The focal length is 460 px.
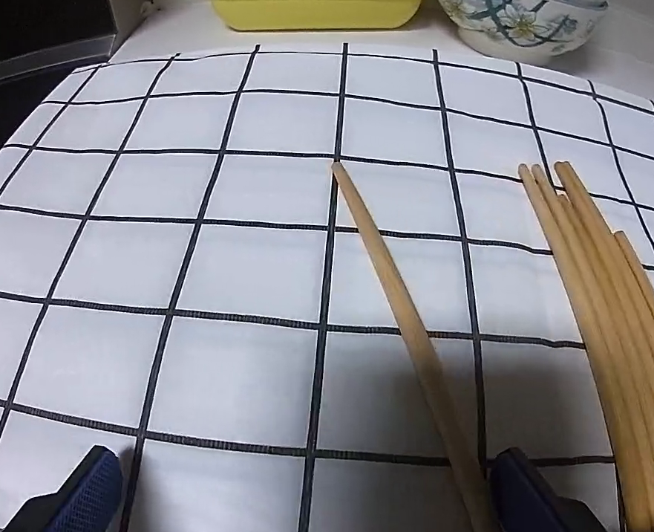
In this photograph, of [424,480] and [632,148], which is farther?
[632,148]

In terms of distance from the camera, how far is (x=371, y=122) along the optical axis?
0.192 meters

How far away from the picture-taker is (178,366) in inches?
4.84

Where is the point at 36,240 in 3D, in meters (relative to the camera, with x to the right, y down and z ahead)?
(-0.110, -0.013, 0.148)

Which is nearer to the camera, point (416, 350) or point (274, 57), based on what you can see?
point (416, 350)

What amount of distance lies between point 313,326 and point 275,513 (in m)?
0.055

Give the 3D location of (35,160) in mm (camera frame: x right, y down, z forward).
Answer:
(-131, -52, 173)

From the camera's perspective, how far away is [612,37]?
0.975 feet

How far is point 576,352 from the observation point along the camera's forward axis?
0.425ft

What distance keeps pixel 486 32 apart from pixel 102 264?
24.0cm

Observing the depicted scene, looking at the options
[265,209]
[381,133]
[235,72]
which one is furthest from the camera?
[235,72]

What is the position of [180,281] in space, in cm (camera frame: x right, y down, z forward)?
(-4.7, 0.4, 14.2)

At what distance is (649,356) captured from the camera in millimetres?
126

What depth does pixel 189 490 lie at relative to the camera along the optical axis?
102mm

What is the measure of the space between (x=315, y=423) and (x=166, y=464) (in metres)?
0.042

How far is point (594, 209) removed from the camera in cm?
16.8

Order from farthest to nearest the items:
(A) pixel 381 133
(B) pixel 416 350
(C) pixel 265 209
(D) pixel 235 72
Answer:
(D) pixel 235 72
(A) pixel 381 133
(C) pixel 265 209
(B) pixel 416 350

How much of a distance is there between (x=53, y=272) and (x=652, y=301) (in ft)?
0.722

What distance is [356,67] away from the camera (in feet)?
0.695

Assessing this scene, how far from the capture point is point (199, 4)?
0.307 m

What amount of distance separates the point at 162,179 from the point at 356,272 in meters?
0.086

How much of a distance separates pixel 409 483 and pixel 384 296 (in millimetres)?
57
